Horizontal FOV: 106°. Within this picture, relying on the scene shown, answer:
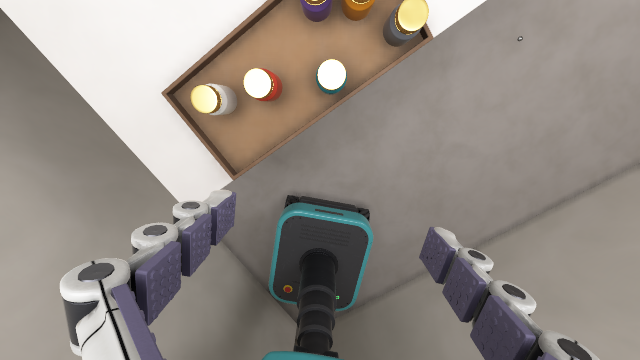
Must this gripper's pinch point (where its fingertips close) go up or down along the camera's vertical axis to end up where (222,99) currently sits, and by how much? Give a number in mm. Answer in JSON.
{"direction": "up", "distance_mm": 173}

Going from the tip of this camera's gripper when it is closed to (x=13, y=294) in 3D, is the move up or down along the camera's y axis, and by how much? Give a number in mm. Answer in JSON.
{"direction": "down", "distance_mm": 280}

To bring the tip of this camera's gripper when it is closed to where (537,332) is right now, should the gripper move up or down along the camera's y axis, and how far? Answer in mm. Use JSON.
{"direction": "down", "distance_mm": 24}

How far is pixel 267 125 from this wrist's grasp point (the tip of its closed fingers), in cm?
40.8

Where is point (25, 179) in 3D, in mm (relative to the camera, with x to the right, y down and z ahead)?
(-989, -2, 809)

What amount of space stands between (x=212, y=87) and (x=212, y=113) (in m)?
0.048

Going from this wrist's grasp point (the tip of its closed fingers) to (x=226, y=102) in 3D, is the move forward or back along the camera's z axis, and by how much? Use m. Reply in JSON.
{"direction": "forward", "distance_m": 0.297}

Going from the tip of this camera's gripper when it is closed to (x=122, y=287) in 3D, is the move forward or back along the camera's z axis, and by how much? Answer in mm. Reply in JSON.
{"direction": "back", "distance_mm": 80}

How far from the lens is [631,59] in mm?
1111

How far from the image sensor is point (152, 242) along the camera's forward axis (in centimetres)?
8.6

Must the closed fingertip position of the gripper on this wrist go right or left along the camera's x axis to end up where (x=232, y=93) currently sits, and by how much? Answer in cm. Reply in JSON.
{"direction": "left", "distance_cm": 17.9}

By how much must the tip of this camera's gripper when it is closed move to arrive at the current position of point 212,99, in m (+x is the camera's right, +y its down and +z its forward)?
(-0.191, -0.166, 0.266)

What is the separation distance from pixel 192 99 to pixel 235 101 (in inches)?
3.46

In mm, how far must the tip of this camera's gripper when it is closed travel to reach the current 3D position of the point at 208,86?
375

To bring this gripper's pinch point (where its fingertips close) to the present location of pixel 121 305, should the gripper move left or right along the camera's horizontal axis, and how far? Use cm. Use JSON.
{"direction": "left", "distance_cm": 5.8}

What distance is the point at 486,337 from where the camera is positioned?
0.298 ft

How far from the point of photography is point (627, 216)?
1.082m

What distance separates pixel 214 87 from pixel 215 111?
0.042 metres

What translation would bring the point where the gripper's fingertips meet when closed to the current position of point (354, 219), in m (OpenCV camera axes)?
(0.157, 0.160, 0.997)

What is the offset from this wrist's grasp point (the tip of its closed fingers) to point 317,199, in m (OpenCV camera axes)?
(-0.020, 0.078, 1.161)
